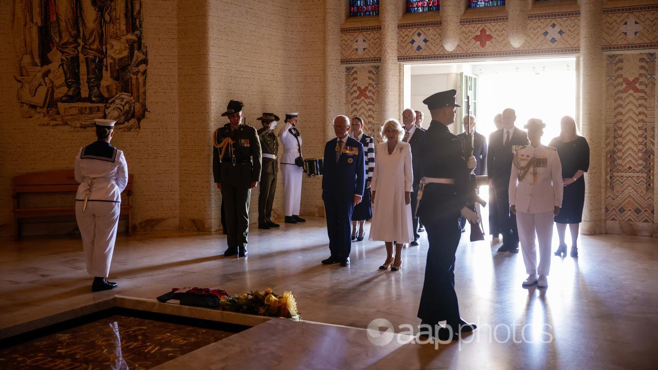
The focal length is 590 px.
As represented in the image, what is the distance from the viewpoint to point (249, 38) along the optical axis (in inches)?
430

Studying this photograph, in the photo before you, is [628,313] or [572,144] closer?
[628,313]

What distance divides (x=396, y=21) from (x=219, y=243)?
5805 mm

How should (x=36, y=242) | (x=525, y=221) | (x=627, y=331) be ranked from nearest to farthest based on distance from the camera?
(x=627, y=331) → (x=525, y=221) → (x=36, y=242)

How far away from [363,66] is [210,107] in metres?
3.56

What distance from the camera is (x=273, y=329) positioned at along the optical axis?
4.56m

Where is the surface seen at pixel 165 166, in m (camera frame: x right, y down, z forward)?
(-2.87, -0.32, 10.30)

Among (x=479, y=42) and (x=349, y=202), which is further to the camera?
(x=479, y=42)

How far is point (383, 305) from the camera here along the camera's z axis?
5.50m

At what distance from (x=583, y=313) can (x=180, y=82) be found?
757 cm

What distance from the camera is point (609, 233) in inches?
396

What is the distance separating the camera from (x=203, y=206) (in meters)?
10.2

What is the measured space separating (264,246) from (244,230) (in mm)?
915

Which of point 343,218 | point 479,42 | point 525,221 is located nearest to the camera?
point 525,221

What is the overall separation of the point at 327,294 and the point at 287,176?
216 inches

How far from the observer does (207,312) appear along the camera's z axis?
5195mm

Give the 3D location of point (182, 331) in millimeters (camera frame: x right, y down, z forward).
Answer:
(-1274, 1270, 5090)

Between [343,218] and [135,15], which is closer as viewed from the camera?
[343,218]

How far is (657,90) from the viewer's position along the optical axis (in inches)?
381

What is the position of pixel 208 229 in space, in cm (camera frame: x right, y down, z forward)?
(-210, 78, 1021)

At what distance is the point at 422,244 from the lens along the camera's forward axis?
894 cm

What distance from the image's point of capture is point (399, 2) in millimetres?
11727

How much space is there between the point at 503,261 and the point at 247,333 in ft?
14.0
